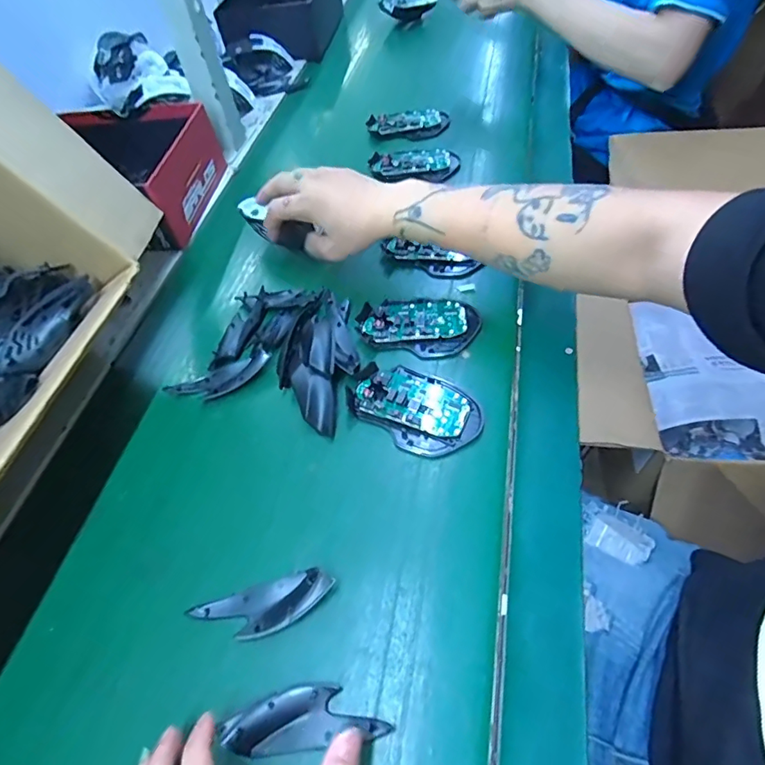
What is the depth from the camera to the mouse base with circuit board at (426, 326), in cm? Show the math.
Edge pixels: (356, 327), (481, 327)
True size across the view: about 12.1 cm
Apparent size = 481 - 356 = 125 px
Focal length: about 490 px
Depth = focal length * true size / apparent size = 490 * 12.1 / 125 = 47.4 cm
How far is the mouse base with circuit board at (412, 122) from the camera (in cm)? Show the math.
Edge pixels: (367, 129), (450, 122)
True size across the view: about 12.0 cm
Apparent size = sqrt((450 - 367)^2 + (129 - 122)^2) = 83 px
Depth = focal length * true size / apparent size = 490 * 12.0 / 83 = 70.8 cm
